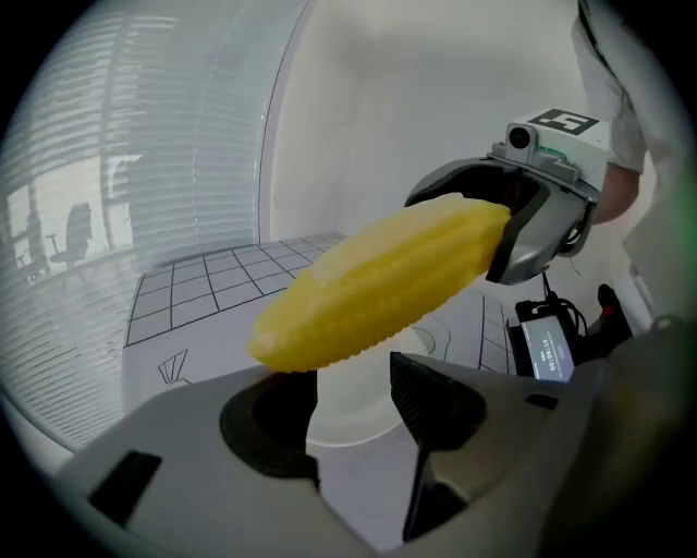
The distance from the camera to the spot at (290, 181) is 15.6in.
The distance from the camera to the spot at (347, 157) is 19.6in.
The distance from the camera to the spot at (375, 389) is 5.5in.
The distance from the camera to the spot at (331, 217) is 22.3in.
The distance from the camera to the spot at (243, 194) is 13.2in.
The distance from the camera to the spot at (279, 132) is 12.1in.
